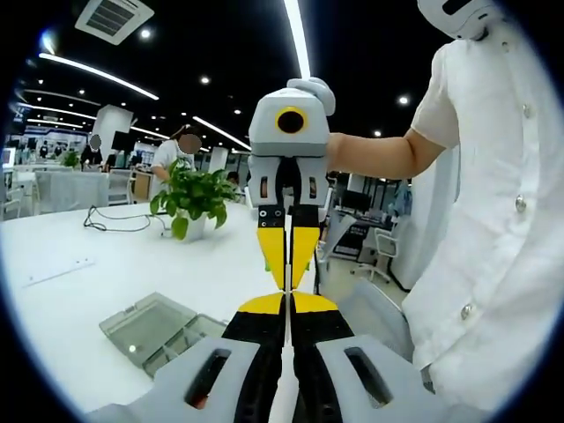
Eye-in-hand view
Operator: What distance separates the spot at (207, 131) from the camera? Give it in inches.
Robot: 188 in from the camera.
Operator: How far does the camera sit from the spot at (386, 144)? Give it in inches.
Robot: Roughly 11 in from the viewpoint.
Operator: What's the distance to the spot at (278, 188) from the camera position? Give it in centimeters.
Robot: Around 17 cm.
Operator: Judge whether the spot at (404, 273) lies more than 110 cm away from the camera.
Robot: yes
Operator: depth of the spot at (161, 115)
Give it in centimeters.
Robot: Its depth is about 397 cm.
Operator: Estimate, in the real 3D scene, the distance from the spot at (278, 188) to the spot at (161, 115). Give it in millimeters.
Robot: Roughly 5895 mm.
